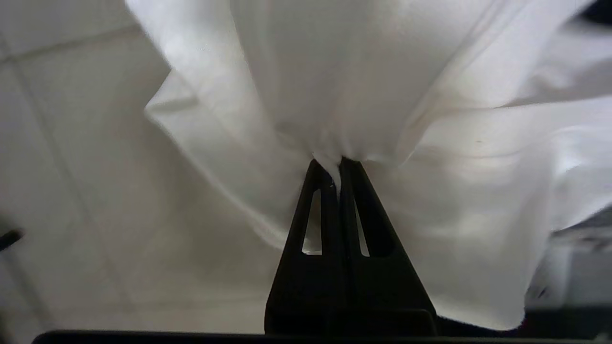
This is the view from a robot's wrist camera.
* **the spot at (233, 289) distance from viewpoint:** 722 mm
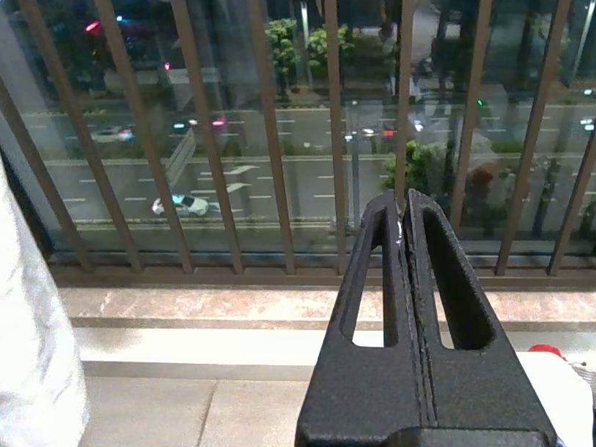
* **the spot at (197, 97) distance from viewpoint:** 927 mm
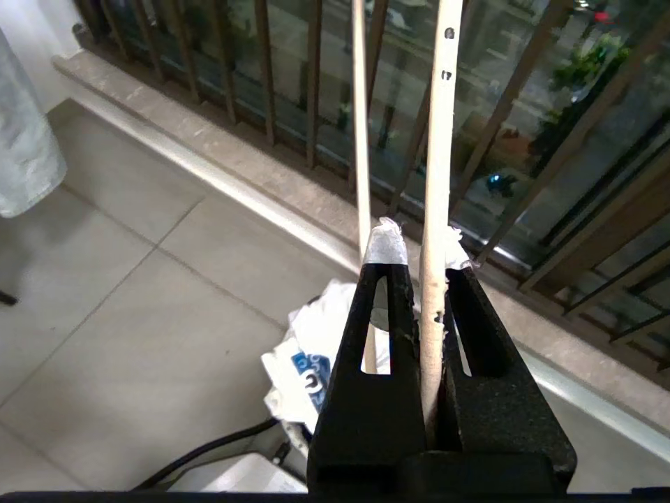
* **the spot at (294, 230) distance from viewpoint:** 1394 mm
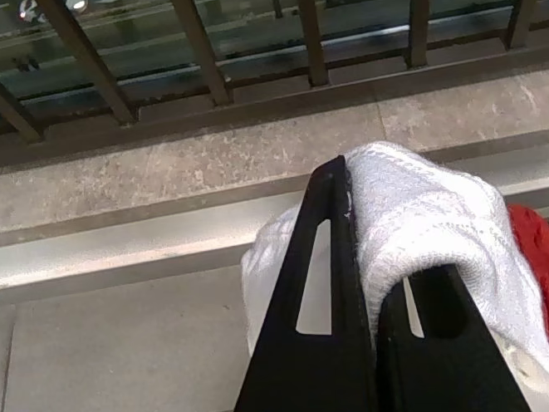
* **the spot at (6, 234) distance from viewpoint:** 742 mm
